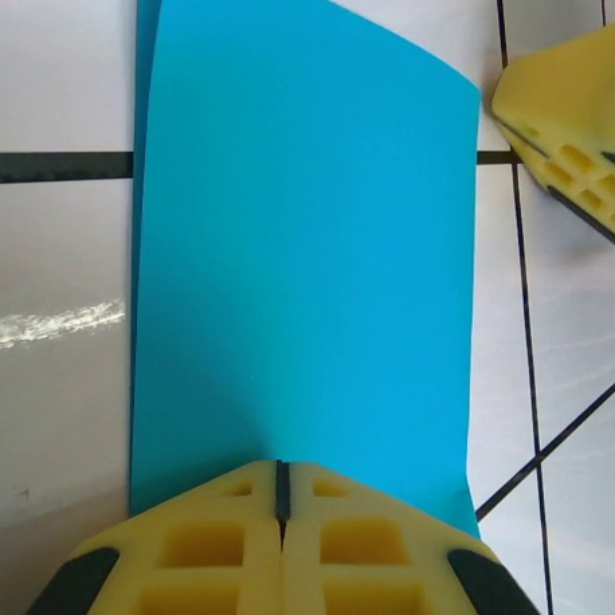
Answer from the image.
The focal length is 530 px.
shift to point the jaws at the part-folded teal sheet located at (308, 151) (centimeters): 0.5 to the right; 5.1 up
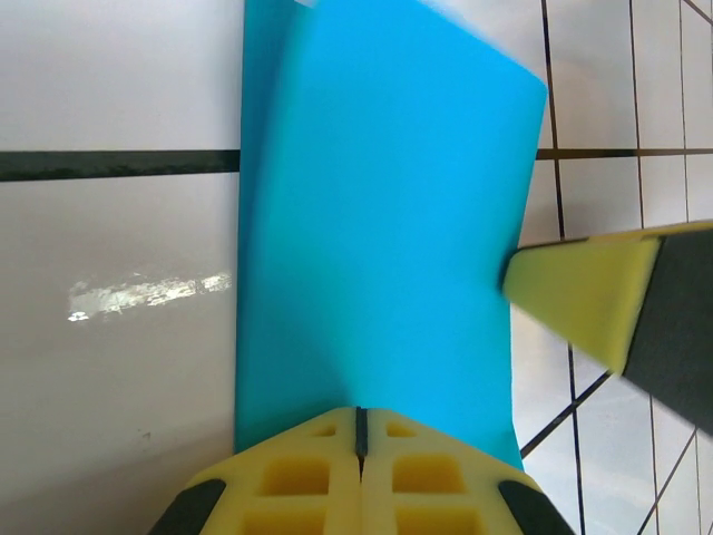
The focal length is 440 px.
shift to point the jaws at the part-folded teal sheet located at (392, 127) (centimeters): 0.7 to the right; 5.6 up
